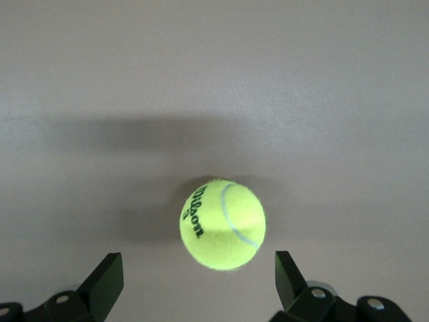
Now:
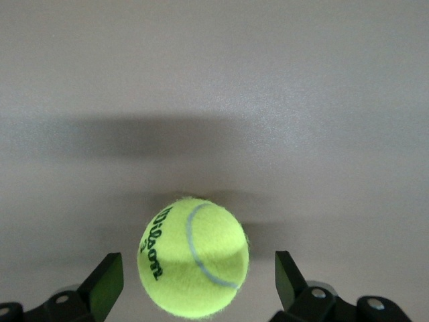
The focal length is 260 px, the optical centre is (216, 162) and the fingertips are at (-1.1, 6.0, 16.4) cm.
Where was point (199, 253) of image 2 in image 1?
[231, 218]
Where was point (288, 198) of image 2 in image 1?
[297, 184]
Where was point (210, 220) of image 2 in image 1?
[237, 195]
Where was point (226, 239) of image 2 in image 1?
[250, 209]
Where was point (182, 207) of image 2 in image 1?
[215, 185]
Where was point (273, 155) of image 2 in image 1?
[284, 148]
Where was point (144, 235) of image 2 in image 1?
[185, 207]
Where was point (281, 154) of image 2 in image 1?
[291, 147]
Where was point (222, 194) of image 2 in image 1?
[243, 179]
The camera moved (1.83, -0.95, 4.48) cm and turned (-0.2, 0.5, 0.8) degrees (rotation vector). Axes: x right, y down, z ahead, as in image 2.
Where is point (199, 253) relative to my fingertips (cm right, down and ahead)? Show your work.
In image 1: (231, 218)
Lens distortion: small
Corrected for the turn = (231, 218) rotated by (0.2, -0.5, -0.8) degrees = (229, 217)
Parallax in y = 217 - 253 = -36 px
Pixels from centre = 217 - 162 = 55 px
Depth = (focal length · move down - pixels from centre · move ahead) / parallax = (260 · (-0.95) - 55 · 4.48) / (-36) = (-247 - 246.4) / (-36) = -493.4 / (-36) = 13.7 cm
Right of the camera = (x - centre x) · depth / focal length = (199 - 216) · 13.7 / 260 = -0.9 cm
Down from the camera = (y - centre y) · depth / focal length = (253 - 162) · 13.7 / 260 = 4.8 cm
Offset = (right, down, depth) - fingertips = (-0.9, 4.8, 13.7) - (-1.1, 6.0, 16.4) = (0.2, -1.2, -2.7) cm
Between the fingers? maybe
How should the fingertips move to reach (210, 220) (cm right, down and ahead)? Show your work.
In image 1: (237, 195)
Lens distortion: small
Corrected for the turn = (237, 195) rotated by (0.2, -0.5, -0.8) degrees = (235, 194)
Parallax in y = 194 - 220 = -26 px
Pixels from centre = 194 - 162 = 32 px
Depth = (focal length · move down - pixels from centre · move ahead) / parallax = (260 · (-0.95) - 32 · 4.48) / (-26) = (-247 - 143.36) / (-26) = -390.36 / (-26) = 15.0 cm
Right of the camera = (x - centre x) · depth / focal length = (210 - 216) · 15.0 / 260 = -0.3 cm
Down from the camera = (y - centre y) · depth / focal length = (220 - 162) · 15.0 / 260 = 3.3 cm
Offset = (right, down, depth) - fingertips = (-0.3, 3.3, 15.0) - (-1.1, 6.0, 16.4) = (0.8, -2.7, -1.4) cm
Between the fingers? no
